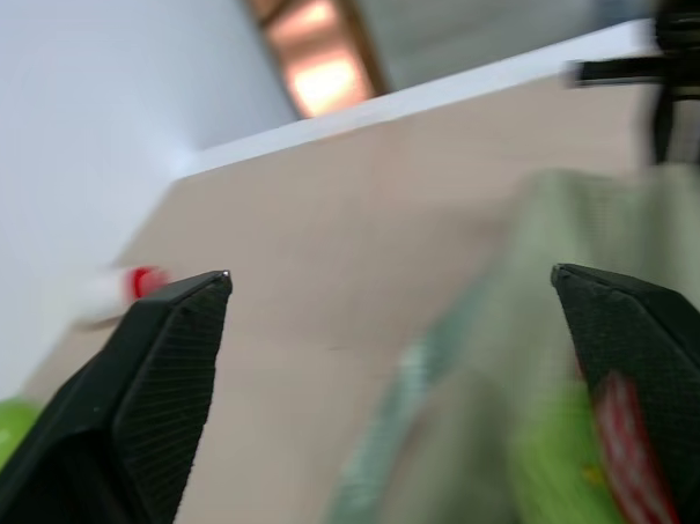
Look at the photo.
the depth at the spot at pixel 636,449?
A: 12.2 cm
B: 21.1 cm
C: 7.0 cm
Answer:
C: 7.0 cm
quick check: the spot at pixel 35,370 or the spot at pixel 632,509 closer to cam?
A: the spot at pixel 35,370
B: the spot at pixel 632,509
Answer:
B: the spot at pixel 632,509
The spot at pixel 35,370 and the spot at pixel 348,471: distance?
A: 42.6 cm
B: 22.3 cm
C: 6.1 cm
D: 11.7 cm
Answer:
A: 42.6 cm
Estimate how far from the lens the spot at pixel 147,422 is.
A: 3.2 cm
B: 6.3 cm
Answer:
B: 6.3 cm
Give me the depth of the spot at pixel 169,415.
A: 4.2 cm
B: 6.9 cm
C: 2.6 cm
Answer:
B: 6.9 cm
